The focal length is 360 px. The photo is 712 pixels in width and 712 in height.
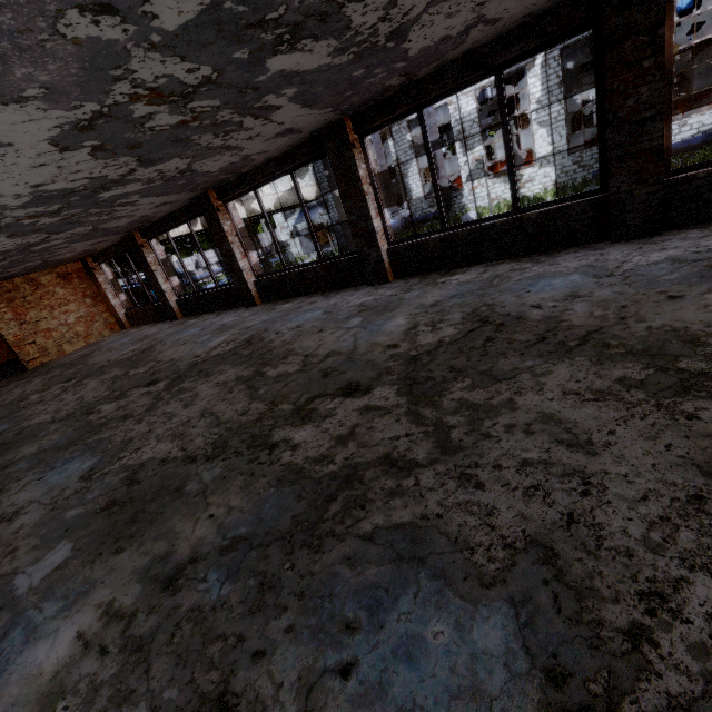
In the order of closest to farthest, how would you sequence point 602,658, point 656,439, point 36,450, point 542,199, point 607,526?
1. point 602,658
2. point 607,526
3. point 656,439
4. point 36,450
5. point 542,199

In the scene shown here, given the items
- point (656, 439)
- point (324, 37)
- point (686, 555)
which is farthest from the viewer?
point (324, 37)

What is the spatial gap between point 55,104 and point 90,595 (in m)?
3.83

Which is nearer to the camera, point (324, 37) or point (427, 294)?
point (324, 37)

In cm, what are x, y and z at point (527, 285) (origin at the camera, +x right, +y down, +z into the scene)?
(237, -97, 491)

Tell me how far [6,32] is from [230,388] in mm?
3650

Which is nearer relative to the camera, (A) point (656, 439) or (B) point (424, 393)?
(A) point (656, 439)

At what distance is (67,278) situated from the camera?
47.8ft

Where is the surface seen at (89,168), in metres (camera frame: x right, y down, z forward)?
(-3.57, -2.51, 4.77)

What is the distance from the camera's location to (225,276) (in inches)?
1740

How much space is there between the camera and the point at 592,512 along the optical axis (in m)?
1.75

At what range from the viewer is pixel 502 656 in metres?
1.35

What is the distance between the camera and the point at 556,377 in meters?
2.81

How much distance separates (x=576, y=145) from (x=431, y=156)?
2235 cm

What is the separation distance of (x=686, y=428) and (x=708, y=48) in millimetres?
42305

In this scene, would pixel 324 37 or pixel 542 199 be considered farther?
pixel 542 199

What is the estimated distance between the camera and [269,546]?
2.18 metres

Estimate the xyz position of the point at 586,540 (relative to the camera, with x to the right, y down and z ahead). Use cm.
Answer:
(106, 85, 163)

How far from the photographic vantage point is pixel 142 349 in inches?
383

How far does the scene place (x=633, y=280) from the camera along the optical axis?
13.1 ft

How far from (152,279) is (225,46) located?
11444mm

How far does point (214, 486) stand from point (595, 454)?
2.74 m

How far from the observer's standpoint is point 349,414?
3.29 m
